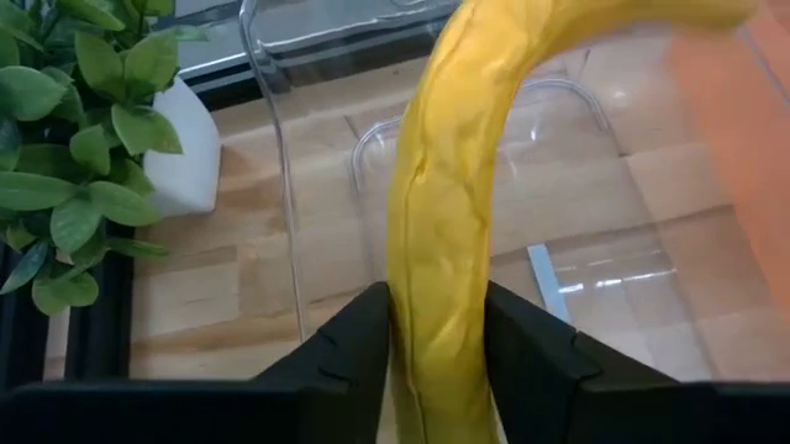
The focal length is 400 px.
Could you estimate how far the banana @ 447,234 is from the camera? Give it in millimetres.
88 millimetres

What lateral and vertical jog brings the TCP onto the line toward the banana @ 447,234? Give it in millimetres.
Right by 1 millimetre; up by 23 millimetres

